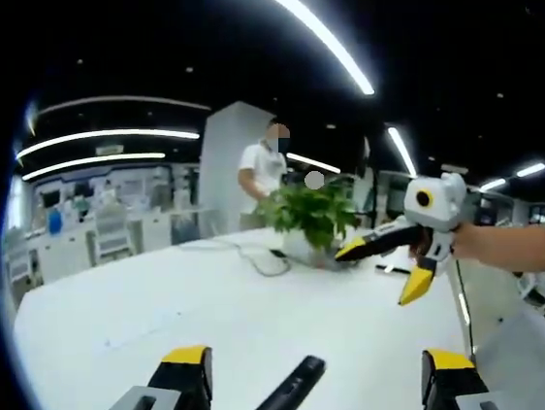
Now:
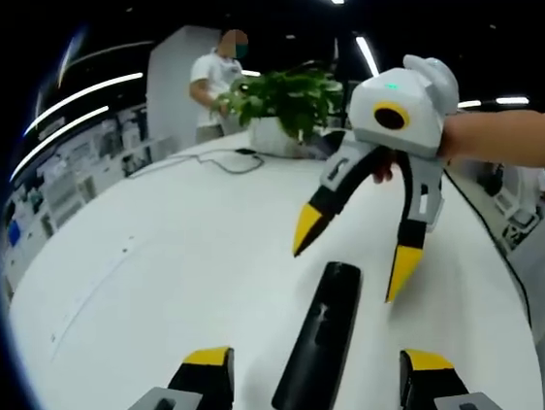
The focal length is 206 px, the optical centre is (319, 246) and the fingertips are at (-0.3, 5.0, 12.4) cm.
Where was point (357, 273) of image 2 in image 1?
[322, 364]
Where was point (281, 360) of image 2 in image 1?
[266, 398]
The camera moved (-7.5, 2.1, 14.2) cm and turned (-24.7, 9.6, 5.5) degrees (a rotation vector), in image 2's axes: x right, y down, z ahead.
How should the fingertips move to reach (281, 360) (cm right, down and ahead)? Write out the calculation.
Same point in image 1: (266, 398)
Lens distortion: too large to triangulate
Depth by eye: about 14.4 cm
Right of the camera: about -3.0 cm
Down from the camera: about 9.1 cm
Offset = (right, down, depth) - fingertips = (-3.0, 9.1, 14.4) - (-0.3, 5.0, 12.4) = (-2.7, 4.1, 2.0) cm
Would the fingertips close on that exact spot? no
